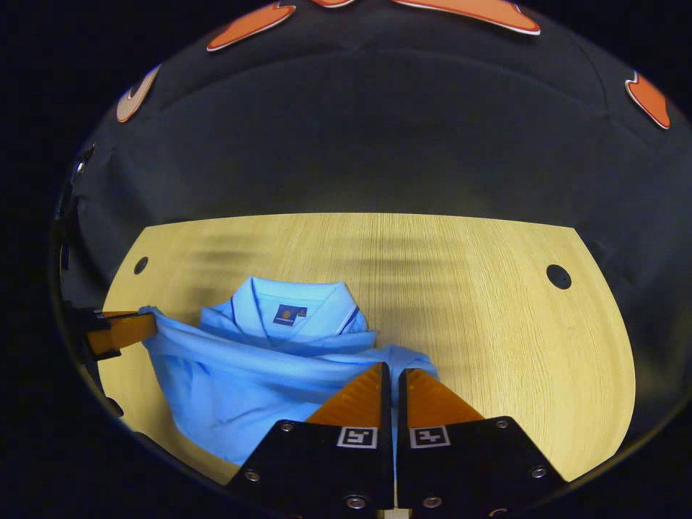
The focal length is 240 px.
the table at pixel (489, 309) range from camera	23.9 cm
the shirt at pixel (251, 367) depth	18.5 cm
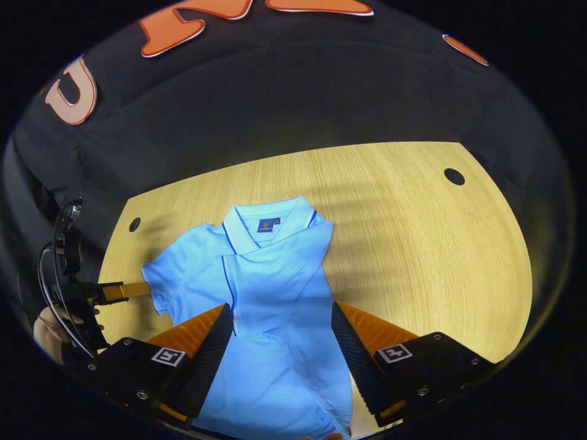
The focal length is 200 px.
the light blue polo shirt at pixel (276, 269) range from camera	28.5 cm
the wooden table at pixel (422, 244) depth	26.1 cm
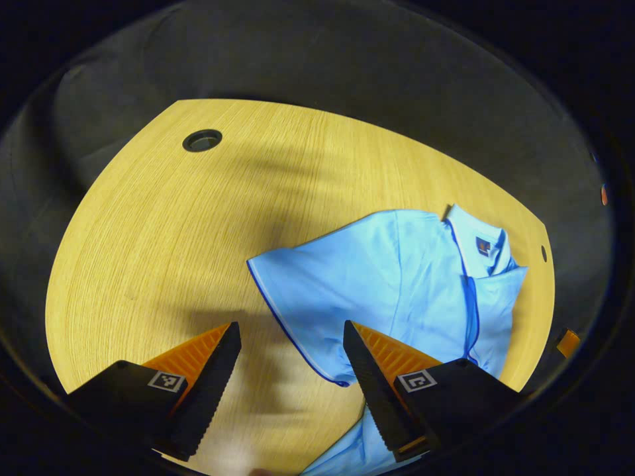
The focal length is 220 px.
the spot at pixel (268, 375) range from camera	14.6 cm
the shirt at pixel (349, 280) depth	19.3 cm
